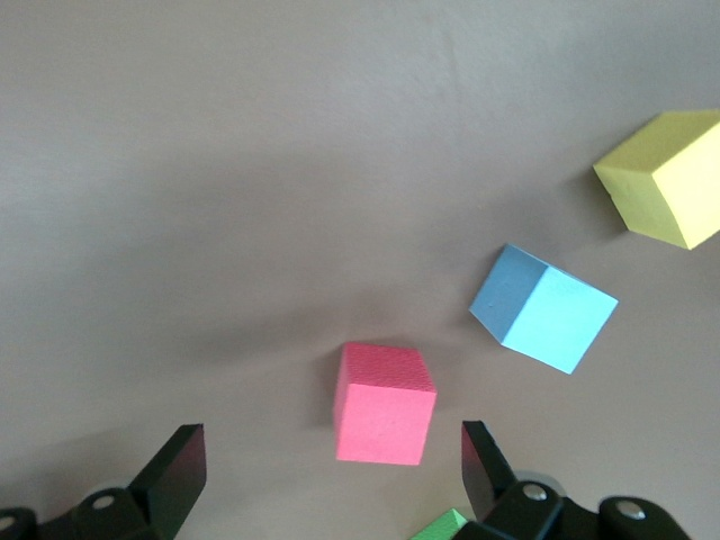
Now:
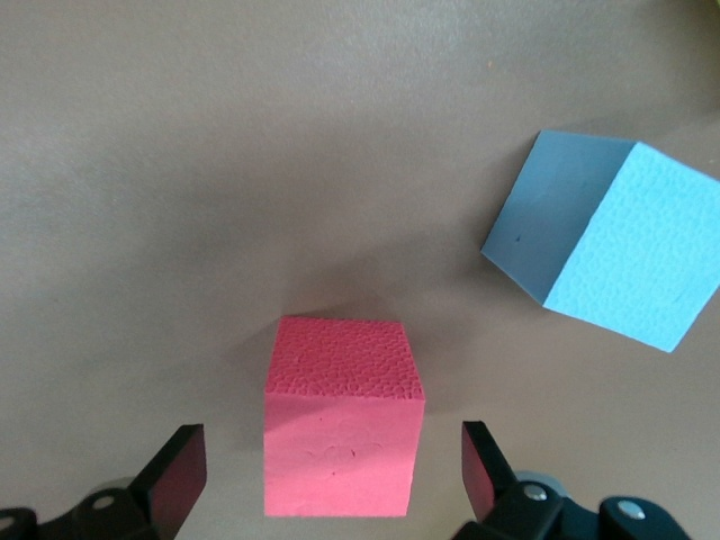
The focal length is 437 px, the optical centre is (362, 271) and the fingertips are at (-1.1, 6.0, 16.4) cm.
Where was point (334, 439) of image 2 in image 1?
[383, 413]
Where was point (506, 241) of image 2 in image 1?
[484, 305]
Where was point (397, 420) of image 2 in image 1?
[420, 404]
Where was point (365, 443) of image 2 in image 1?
[400, 417]
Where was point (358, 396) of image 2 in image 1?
[399, 389]
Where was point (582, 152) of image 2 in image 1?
[525, 263]
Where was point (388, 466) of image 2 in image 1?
[412, 432]
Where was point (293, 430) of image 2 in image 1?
[361, 406]
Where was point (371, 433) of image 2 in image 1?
[404, 411]
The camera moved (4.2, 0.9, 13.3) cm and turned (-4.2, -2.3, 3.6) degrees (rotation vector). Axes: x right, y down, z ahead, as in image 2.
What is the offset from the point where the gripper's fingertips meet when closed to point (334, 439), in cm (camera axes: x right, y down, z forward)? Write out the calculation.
In image 1: (383, 413)
Lens distortion: small
Without the rotation = (383, 413) rotated by (4.2, 2.3, -3.6) degrees = (408, 377)
Shift in x = 408 - 334 = 74 px
Pixels from centre = 408 - 362 = 46 px
Depth = (focal length * move right - pixels from centre * move ahead) / shift = (437 * 4.2 - 46 * 13.3) / 74 = (1835.4 - 611.8) / 74 = 1223.6 / 74 = 16.5 cm
Right of the camera = (x - centre x) * depth / focal length = (334 - 362) * 16.5 / 437 = -1.1 cm
Down from the camera = (y - centre y) * depth / focal length = (439 - 271) * 16.5 / 437 = 6.3 cm
From the fingertips = (right, down, depth) - fingertips = (-1.1, 6.3, 16.5) - (-1.1, 6.0, 16.4) = (0.0, 0.3, 0.1) cm
Between the fingers? yes
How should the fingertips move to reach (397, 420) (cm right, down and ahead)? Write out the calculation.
In image 1: (420, 404)
Lens distortion: small
Without the rotation = (420, 404) rotated by (4.2, 2.3, -3.6) degrees = (444, 366)
Shift in y = 366 - 420 = -54 px
Pixels from centre = 366 - 271 = 95 px
Depth = (focal length * move down - pixels from centre * move ahead) / shift = (437 * 0.9 - 95 * 13.3) / (-54) = (393.3 - 1263.5) / (-54) = -870.2 / (-54) = 16.1 cm
Right of the camera = (x - centre x) * depth / focal length = (397 - 362) * 16.1 / 437 = 1.3 cm
Down from the camera = (y - centre y) * depth / focal length = (420 - 271) * 16.1 / 437 = 5.5 cm
From the fingertips = (right, down, depth) - fingertips = (1.3, 5.5, 16.1) - (-1.1, 6.0, 16.4) = (2.4, -0.5, -0.3) cm
Between the fingers? maybe
